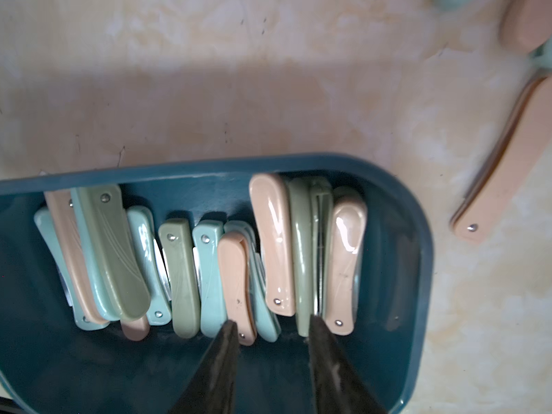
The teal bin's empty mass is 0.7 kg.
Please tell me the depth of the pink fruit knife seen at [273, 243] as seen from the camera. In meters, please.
Approximately 0.152 m
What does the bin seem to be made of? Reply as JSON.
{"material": "plastic"}
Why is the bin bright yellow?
It's dark teal, not yellow.
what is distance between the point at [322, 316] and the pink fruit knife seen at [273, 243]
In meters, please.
Approximately 0.060 m
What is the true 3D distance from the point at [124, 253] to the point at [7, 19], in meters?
Approximately 0.149 m
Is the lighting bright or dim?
Rather dim, with soft shadows.
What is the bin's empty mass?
The teal bin's empty mass is 0.7 kg.
